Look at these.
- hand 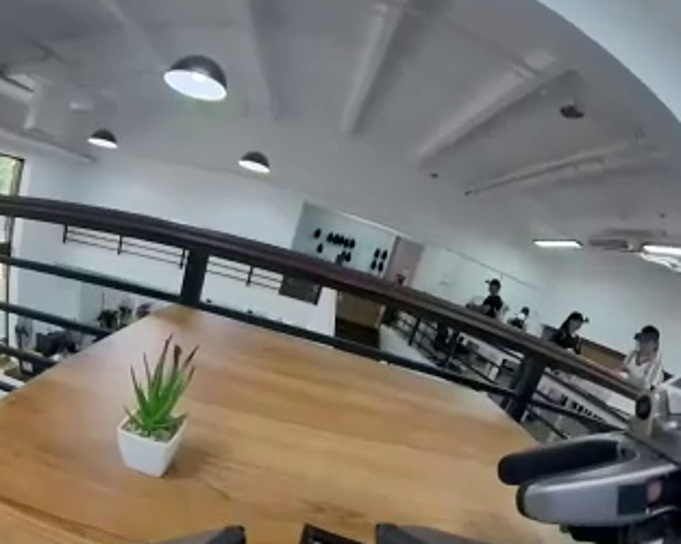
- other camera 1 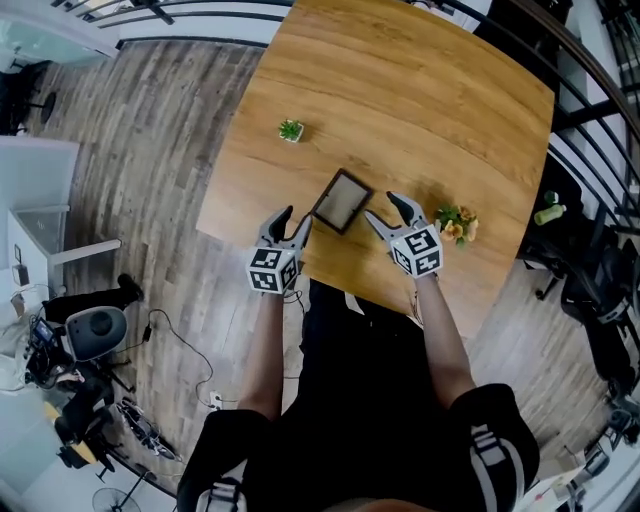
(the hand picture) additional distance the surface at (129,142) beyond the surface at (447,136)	2.3 ft
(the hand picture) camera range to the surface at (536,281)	20.2 ft
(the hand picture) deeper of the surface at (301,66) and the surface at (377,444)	The surface at (301,66)
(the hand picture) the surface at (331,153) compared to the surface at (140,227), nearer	The surface at (140,227)
